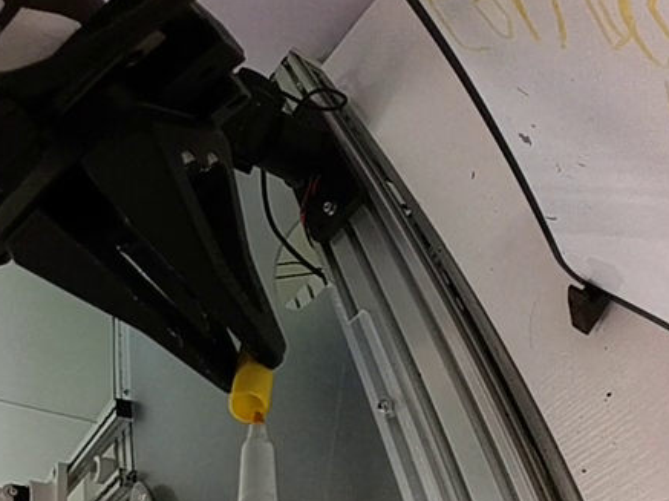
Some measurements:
1. Horizontally in the photo, is the path from the whiteboard near (x=611, y=60) to the yellow marker cap near (x=250, y=397) to the right or to the left?
A: right B: left
B
2. Is the measured width of the yellow marker cap near (x=250, y=397) below 0.9 inches?
A: Yes B: No
A
3. Where is the yellow marker cap near (x=250, y=397) vertically in the frame compared to the whiteboard near (x=611, y=60), up or down?
A: down B: up
A
